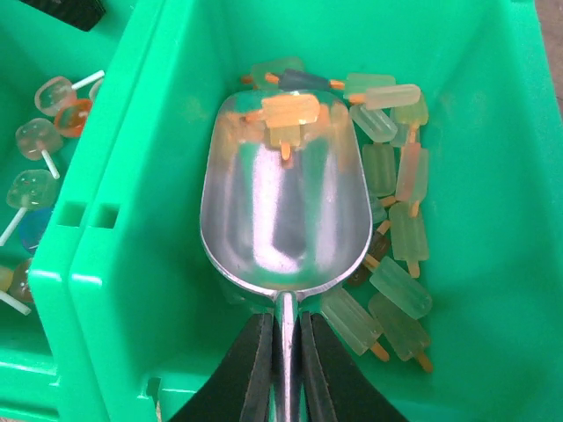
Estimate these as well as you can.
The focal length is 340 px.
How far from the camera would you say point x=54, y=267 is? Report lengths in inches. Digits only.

3.1

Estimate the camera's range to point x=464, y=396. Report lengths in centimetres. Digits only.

10.9

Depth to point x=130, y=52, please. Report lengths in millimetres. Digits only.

108

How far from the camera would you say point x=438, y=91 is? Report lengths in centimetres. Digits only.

16.5

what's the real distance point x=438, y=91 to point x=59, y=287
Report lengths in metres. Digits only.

0.172

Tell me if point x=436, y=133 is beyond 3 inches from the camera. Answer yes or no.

Yes.

